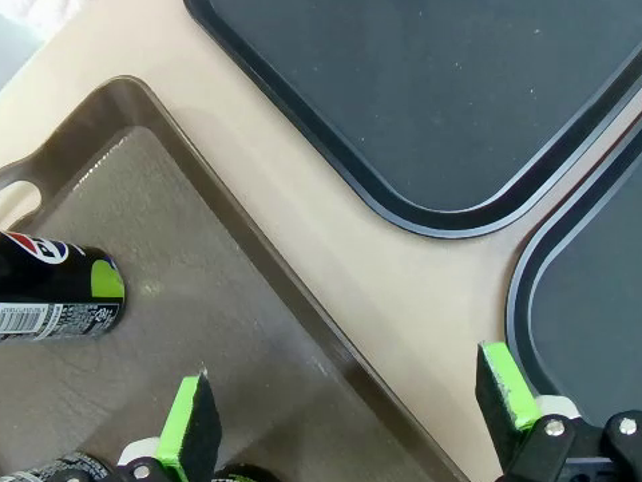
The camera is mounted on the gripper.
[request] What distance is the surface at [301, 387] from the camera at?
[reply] Approx. 24.1 centimetres.
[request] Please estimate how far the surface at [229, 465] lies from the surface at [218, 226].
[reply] Approx. 13.1 centimetres.
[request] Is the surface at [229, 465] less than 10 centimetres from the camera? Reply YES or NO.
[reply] NO.
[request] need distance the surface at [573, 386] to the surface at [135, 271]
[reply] Approx. 24.7 centimetres.
